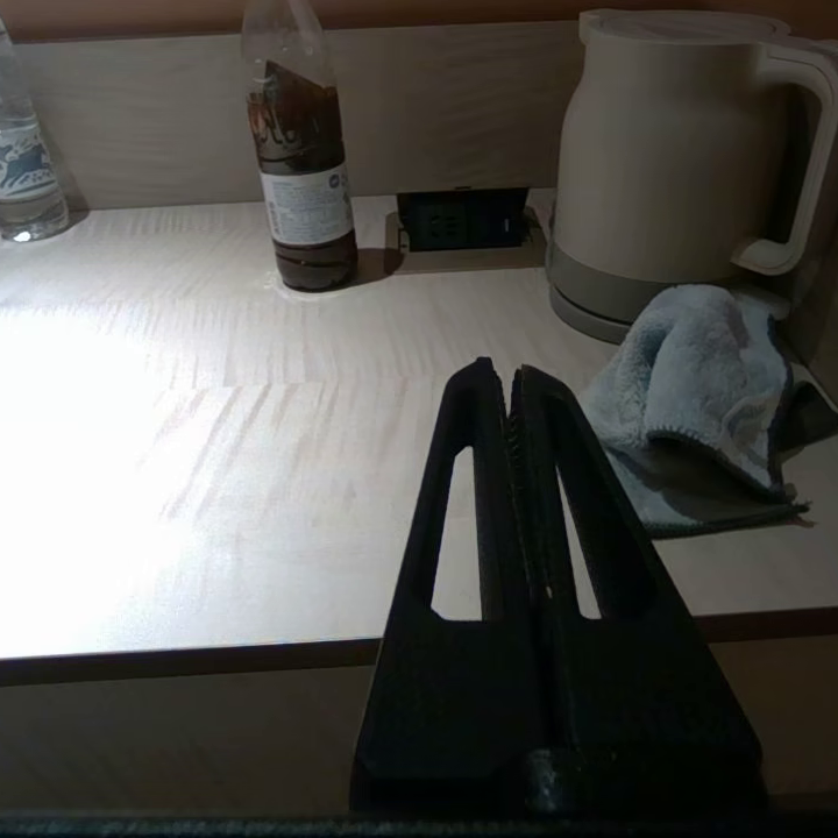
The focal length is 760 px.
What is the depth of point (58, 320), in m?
0.566
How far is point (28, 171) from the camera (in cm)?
66.2
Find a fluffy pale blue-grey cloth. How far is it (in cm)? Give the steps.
Location: (686, 397)
Endpoints: (675, 286), (702, 532)
Apparent size = √((702 − 675)² + (532 − 286)²) = 247 px
True size ≈ 12.7 cm
Depth = focal length × true size / apparent size = 760 × 12.7 / 247 = 39.1 cm
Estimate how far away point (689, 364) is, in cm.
36.7
